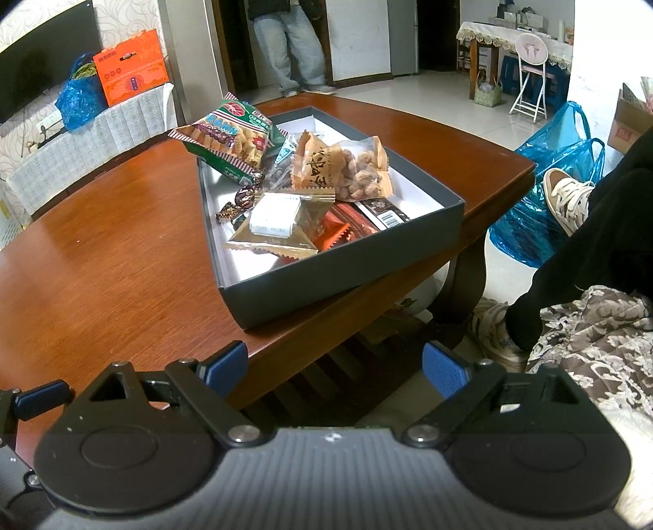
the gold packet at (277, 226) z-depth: 0.2 metres.
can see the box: Yes.
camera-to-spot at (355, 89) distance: 2.7 metres.
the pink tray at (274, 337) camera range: Not found.
